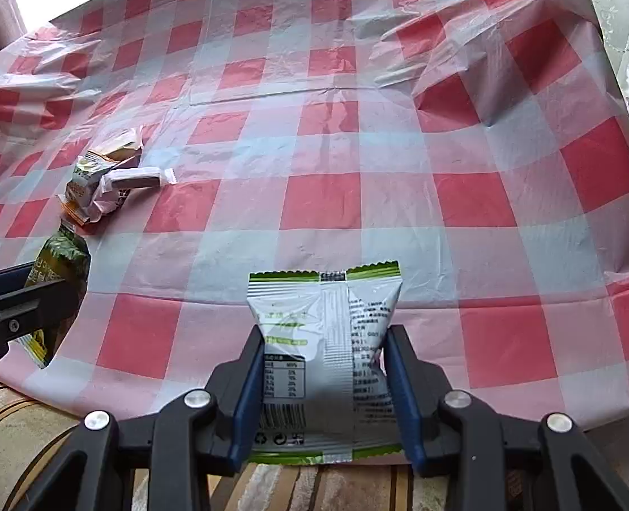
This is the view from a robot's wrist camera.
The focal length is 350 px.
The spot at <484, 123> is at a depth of 262mm.
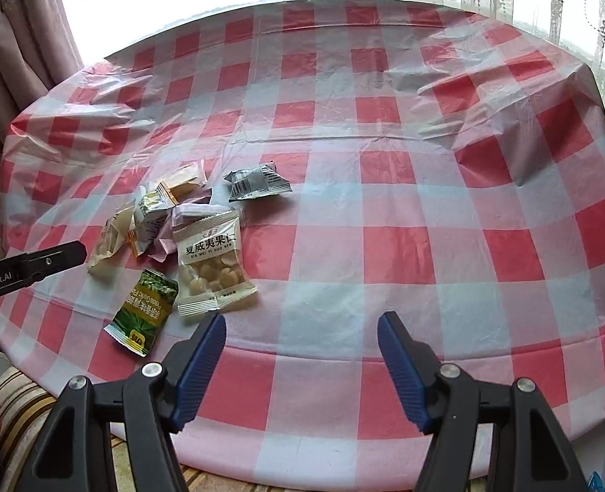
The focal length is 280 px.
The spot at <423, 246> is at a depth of 213mm.
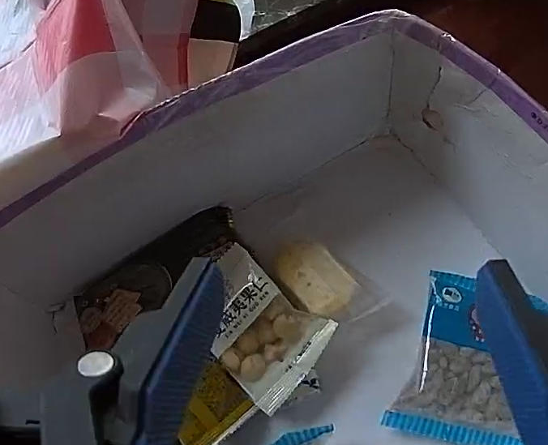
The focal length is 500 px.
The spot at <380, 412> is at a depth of 267mm.
